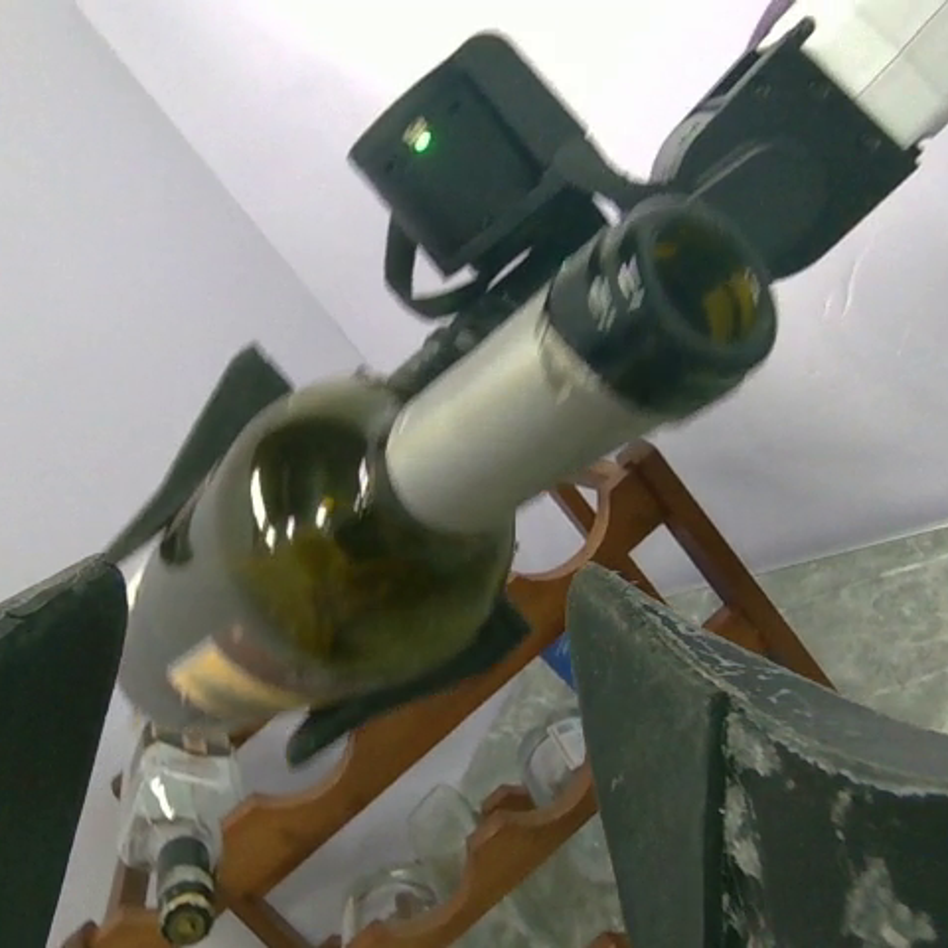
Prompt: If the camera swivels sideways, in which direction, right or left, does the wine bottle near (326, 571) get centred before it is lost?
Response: Left

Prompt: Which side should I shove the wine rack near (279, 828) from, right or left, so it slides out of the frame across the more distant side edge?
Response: Left

